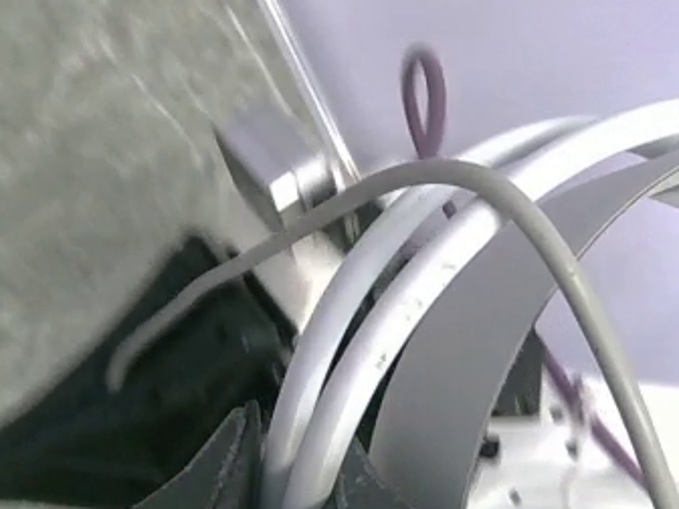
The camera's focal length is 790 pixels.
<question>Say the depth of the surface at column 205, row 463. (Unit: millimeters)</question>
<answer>Around 112 millimeters</answer>
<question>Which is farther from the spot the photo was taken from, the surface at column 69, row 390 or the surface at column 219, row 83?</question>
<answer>The surface at column 219, row 83</answer>
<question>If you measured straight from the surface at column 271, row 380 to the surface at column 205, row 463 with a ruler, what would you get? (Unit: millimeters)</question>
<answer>Around 177 millimeters</answer>
